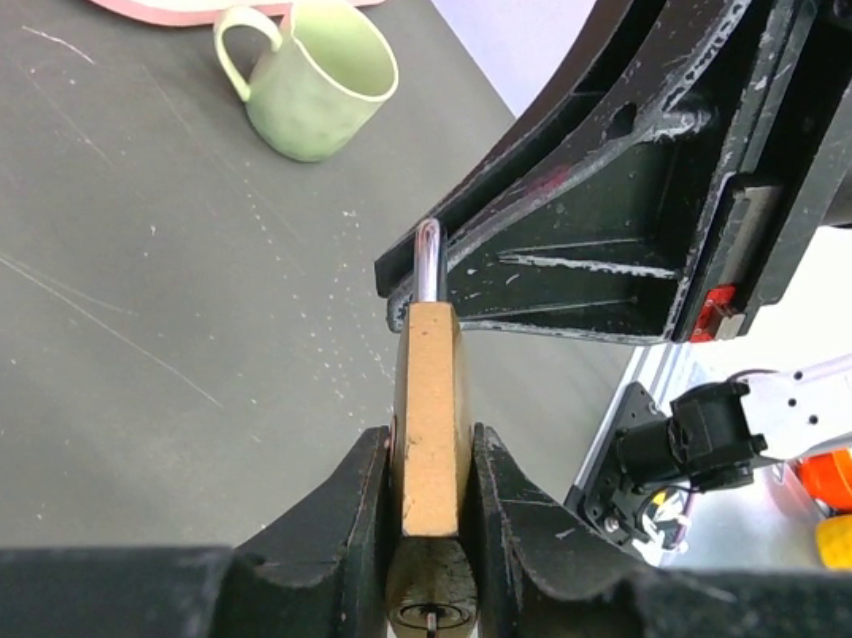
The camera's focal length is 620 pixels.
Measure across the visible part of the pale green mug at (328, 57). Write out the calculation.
Real size ≈ 11.4 cm
Edge pixels: (243, 101), (379, 31)
Size in the image = √((379 - 243)² + (101 - 31)²) = 153 px
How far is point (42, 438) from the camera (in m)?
0.314
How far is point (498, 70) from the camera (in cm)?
73.1
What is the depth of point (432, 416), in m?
0.104
